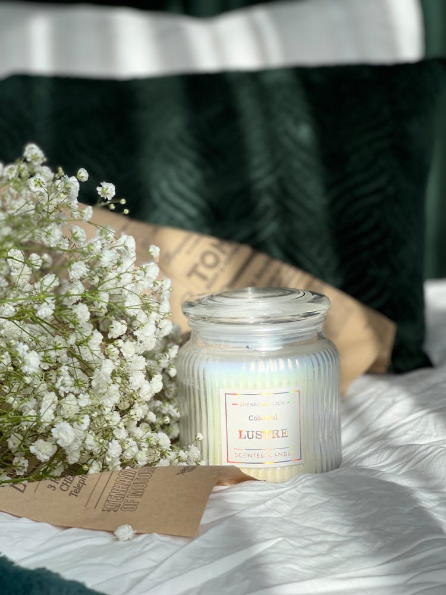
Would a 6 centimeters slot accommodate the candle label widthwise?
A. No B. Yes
B. Yes
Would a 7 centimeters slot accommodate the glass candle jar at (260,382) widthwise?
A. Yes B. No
B. No
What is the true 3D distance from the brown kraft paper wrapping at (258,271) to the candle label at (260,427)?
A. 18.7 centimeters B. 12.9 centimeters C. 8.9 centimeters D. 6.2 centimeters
A. 18.7 centimeters
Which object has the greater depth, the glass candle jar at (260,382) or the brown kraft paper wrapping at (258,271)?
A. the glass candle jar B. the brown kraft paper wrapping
B. the brown kraft paper wrapping
